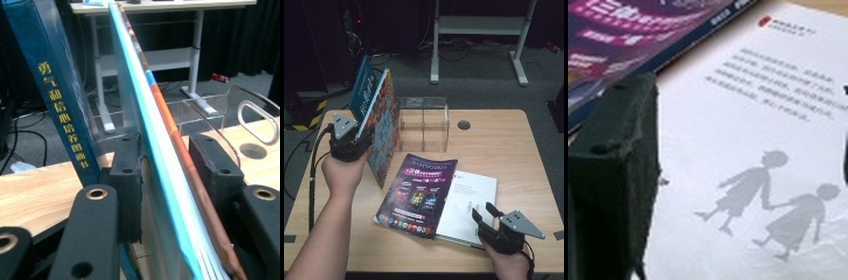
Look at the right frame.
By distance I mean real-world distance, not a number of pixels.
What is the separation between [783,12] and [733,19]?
0.085 ft

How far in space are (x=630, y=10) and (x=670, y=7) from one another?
1.08 inches

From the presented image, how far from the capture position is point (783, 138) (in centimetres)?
18.2

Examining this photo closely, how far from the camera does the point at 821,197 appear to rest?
0.161 m

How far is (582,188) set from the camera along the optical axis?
0.074 metres

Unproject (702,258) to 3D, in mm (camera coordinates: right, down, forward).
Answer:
(-2, 35, 150)

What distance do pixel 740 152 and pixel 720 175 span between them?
1.3 cm

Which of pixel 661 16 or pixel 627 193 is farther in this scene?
pixel 661 16

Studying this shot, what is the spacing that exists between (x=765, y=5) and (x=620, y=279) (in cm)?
20.4

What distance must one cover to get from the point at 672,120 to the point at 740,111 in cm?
2.7

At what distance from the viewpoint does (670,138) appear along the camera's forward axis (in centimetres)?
19.0

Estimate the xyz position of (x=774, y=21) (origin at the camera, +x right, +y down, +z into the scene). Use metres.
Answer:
(0.034, -0.060, 0.242)

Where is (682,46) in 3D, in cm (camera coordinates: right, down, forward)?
(-1.2, -4.5, 23.2)

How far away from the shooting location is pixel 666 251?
153 millimetres

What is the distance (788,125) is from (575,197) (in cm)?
12.4

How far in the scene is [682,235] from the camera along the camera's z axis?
0.515ft

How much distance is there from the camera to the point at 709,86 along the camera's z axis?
211mm

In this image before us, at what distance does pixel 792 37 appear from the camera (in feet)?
0.756

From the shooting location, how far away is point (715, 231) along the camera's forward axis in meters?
0.156
